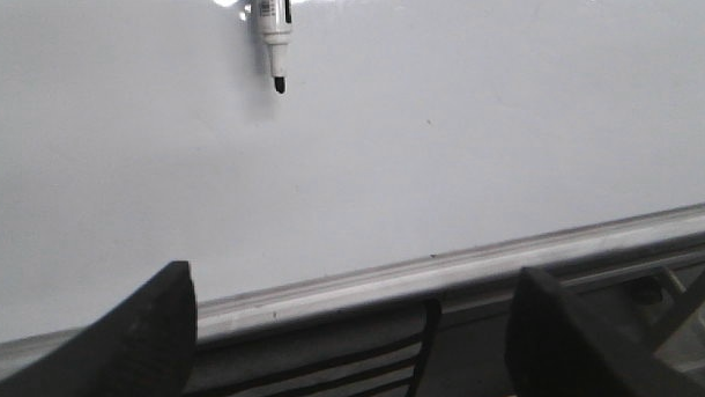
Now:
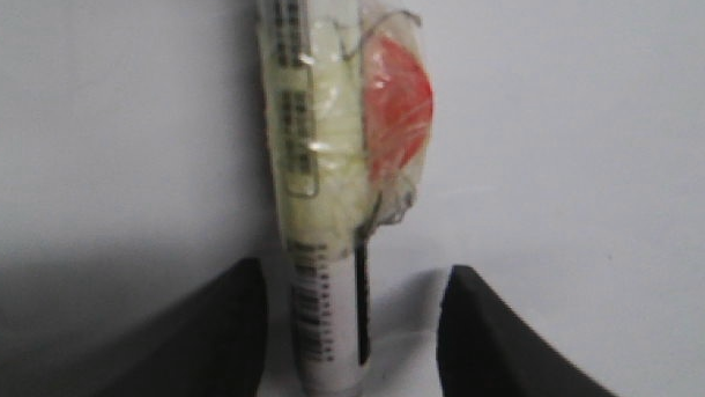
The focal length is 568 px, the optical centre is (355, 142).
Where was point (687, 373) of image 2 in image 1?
[469, 109]
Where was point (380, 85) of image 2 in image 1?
out of view
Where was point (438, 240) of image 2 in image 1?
[327, 7]
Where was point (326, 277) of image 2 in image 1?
out of view
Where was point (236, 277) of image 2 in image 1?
on the gripper
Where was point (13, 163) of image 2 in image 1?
out of view
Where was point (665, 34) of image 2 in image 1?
out of view
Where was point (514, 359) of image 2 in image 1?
on the gripper
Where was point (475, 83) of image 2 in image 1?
out of view
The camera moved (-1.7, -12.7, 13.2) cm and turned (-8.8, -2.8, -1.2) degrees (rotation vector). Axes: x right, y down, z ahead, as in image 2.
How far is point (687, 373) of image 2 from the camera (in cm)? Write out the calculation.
In image 1: (469, 109)
Lens distortion: small
Corrected for the turn = (469, 109) rotated by (8.8, 2.8, 1.2) degrees = (503, 22)
Disparity in y = 22 - 373 = -351 px
Pixels from centre = 22 - 142 = -120 px
Depth = (focal length × move down - pixels from centre × move ahead) / disparity = (568 × (-12.7) - (-120) × 13.2) / (-351) = (-7213.6 - (-1584)) / (-351) = -5629.6 / (-351) = 16.0 cm
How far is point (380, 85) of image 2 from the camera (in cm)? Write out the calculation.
In image 1: out of view, so can't triangulate
Estimated depth ≈ 9.3 cm
